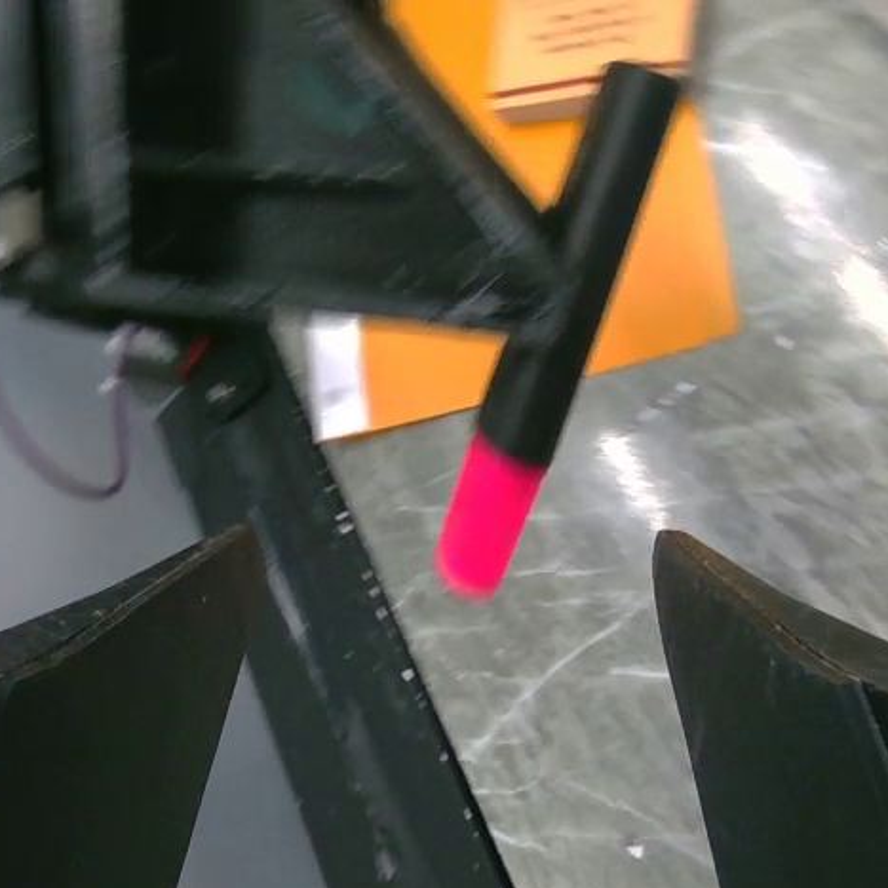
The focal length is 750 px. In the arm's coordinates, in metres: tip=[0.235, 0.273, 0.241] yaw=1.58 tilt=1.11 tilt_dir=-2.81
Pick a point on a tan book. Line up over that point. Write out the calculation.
Tan book: at (554, 46)
Spot straight below the gripper: (468, 546)
Gap right in the picture ≈ -0.073 m (measured parallel to the ground, though from here the point appears right of the landing spot)
Gap up in the picture ≈ 0.259 m
Picture right, in the arm's axes = (cos(yaw), sin(yaw)) = (cos(1.58), sin(1.58)) = (-0.009, 1.000)
Picture up, in the arm's axes = (-sin(yaw), cos(yaw)) = (-1.000, -0.009)
Move = gap right × picture right + gap up × picture up = -0.073 × (-0.009, 1.000) + 0.259 × (-1.000, -0.009) = (-0.258, -0.075) m
Goal = tip + move = (0.235, 0.273) + (-0.258, -0.075) = (-0.023, 0.198) m
Distance to move = √((-0.258)² + (-0.075)²) = 0.269 m
Lined up before the move (within 0.02 m)? 0.269 ≥ 0.02, so no
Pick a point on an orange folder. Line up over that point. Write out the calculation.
Orange folder: at (674, 305)
Spot straight below the gripper: (468, 546)
Gap right in the picture ≈ -0.023 m (measured parallel to the ground, though from here the point appears right of the landing spot)
Gap up in the picture ≈ 0.118 m
Picture right, in the arm's axes = (cos(yaw), sin(yaw)) = (cos(1.58), sin(1.58)) = (-0.009, 1.000)
Picture up, in the arm's axes = (-sin(yaw), cos(yaw)) = (-1.000, -0.009)
Move = gap right × picture right + gap up × picture up = -0.023 × (-0.009, 1.000) + 0.118 × (-1.000, -0.009) = (-0.118, -0.024) m
Goal = tip + move = (0.235, 0.273) + (-0.118, -0.024) = (0.117, 0.249) m
Distance to move = √((-0.118)² + (-0.024)²) = 0.120 m
Lined up before the move (within 0.02 m)? 0.120 ≥ 0.02, so no
